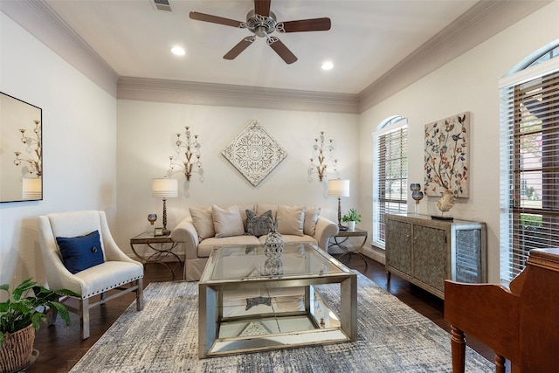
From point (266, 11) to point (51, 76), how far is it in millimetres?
2256

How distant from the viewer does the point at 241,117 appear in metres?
4.38

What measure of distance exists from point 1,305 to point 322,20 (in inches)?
121

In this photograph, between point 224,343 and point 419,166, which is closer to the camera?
point 224,343

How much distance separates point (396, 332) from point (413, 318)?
33 centimetres

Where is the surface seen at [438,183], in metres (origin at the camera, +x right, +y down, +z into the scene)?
(1.85, -0.04, 2.95)

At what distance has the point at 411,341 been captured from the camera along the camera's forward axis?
1957 millimetres

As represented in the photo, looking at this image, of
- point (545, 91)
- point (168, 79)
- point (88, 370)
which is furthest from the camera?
point (168, 79)

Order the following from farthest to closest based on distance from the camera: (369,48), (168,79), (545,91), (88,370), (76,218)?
(168,79), (369,48), (76,218), (545,91), (88,370)

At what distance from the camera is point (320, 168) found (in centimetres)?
463

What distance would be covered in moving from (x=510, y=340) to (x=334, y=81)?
3.98 m

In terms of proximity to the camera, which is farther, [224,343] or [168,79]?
[168,79]

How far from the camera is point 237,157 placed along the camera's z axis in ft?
14.2

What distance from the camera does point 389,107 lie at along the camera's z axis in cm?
390

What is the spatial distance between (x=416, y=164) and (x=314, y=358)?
2683 mm

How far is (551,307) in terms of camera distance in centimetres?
60

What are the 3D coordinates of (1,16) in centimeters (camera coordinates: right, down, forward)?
(-219, -134, 201)

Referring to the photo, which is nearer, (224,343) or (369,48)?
(224,343)

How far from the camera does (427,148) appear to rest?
10.3 feet

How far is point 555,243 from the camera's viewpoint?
1966mm

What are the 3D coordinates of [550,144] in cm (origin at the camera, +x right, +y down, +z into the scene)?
(211, -33, 198)

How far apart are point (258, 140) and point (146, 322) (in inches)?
120

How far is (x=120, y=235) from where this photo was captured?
4027 mm
